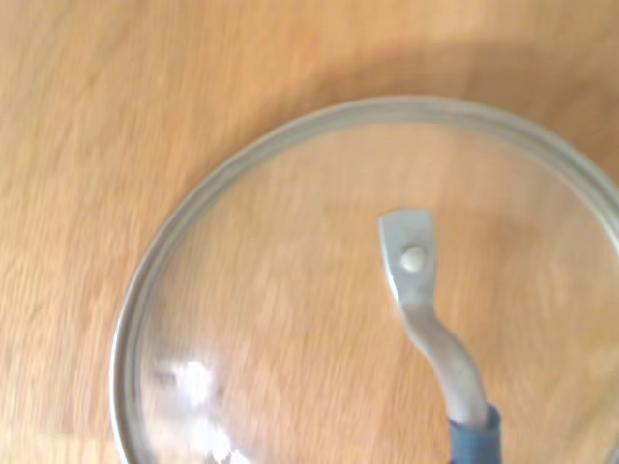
depth to the surface at x=114, y=122:
0.16 m.
distance between the surface at x=587, y=404 and the surface at x=90, y=67:
0.19 m.
nearer of the surface at x=90, y=67 and the surface at x=566, y=105:
The surface at x=90, y=67.
the surface at x=587, y=404 distance from viewpoint:
0.21 m.
measured distance the surface at x=114, y=122 to the surface at x=566, y=105:
0.13 m.
